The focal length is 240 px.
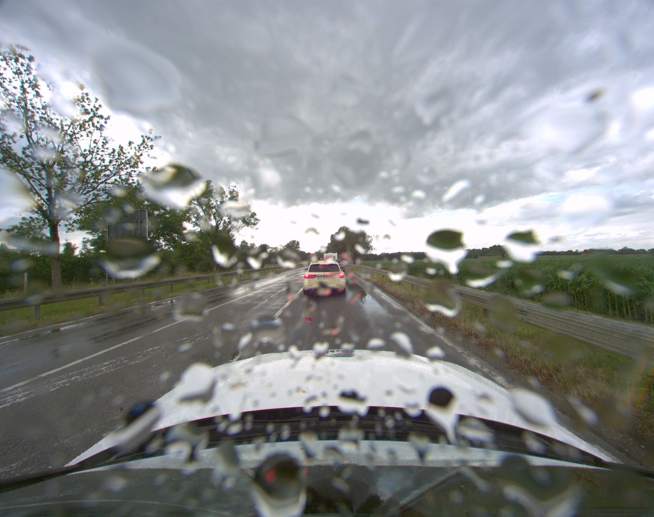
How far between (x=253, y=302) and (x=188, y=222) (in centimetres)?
2243

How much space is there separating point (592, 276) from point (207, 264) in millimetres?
49911

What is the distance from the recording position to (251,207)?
1263 inches

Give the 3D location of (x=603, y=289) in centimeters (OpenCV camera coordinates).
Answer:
(1052, 124, 946)

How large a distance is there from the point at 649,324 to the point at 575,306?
11.6 ft

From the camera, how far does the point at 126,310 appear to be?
843cm

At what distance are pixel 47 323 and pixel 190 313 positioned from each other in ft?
11.9

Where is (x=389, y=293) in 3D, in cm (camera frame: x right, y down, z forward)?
(248, 152, 1037)

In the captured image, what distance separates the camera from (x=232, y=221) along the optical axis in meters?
28.0

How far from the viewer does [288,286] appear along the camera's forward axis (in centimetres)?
1419

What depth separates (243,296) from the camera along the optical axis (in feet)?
34.5

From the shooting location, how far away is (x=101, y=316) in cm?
752

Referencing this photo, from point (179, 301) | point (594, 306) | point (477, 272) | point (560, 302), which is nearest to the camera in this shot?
point (594, 306)

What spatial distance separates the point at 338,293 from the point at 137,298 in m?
9.66

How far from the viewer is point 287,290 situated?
12051mm

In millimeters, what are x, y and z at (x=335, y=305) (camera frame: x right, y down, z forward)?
(144, 1555, 8039)

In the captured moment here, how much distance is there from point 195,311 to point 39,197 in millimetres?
16076

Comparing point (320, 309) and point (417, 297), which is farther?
point (320, 309)

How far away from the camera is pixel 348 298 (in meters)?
9.49

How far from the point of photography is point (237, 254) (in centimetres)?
5793

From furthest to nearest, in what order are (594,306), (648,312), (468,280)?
(468,280)
(594,306)
(648,312)

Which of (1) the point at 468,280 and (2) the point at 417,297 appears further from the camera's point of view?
(1) the point at 468,280

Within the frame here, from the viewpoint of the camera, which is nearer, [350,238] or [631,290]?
[631,290]
